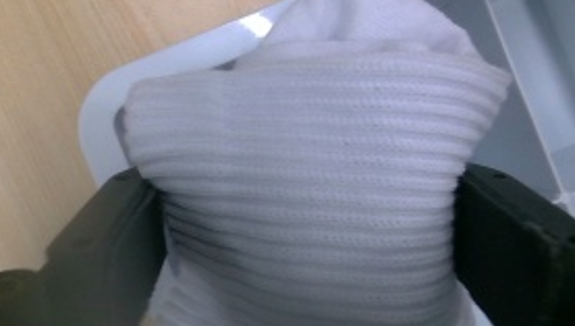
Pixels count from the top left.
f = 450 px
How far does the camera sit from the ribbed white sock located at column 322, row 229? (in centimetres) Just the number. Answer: 7.7
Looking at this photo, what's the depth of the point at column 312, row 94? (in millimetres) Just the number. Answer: 77
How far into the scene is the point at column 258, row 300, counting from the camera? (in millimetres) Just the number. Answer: 84
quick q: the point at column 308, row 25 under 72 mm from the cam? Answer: no
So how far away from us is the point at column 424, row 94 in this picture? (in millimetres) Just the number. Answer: 76
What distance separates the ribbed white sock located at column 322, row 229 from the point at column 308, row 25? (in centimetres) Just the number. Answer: 4.1
